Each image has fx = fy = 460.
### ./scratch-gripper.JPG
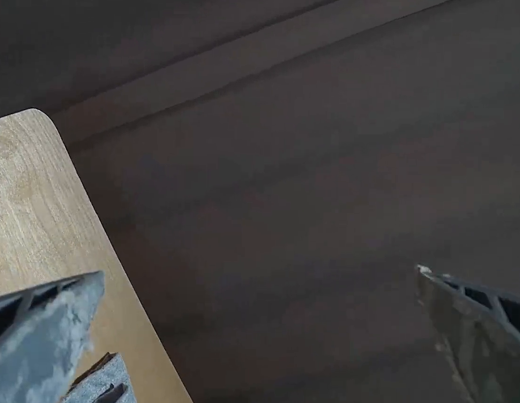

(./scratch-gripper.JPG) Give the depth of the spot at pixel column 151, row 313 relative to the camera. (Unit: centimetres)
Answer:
about 100.2 centimeters
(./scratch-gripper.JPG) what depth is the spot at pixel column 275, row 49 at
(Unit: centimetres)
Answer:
about 75.8 centimeters
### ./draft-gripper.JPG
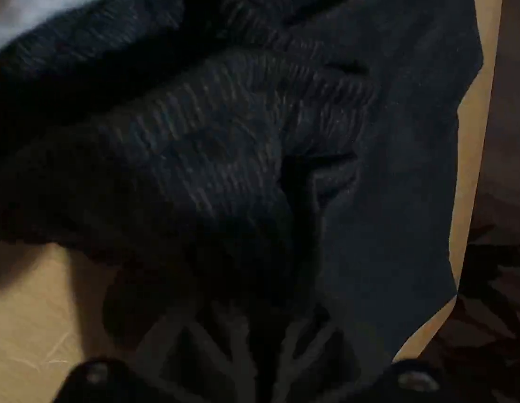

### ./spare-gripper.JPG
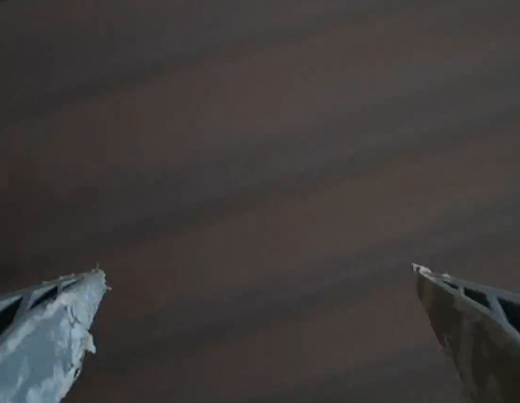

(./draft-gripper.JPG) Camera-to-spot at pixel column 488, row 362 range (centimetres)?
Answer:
about 110.0 centimeters
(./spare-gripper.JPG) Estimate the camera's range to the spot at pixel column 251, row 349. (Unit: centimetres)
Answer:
about 85.0 centimeters
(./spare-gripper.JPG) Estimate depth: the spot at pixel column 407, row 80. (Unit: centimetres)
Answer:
about 76.5 centimeters
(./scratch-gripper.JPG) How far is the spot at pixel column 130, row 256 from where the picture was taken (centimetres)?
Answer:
about 95.6 centimeters
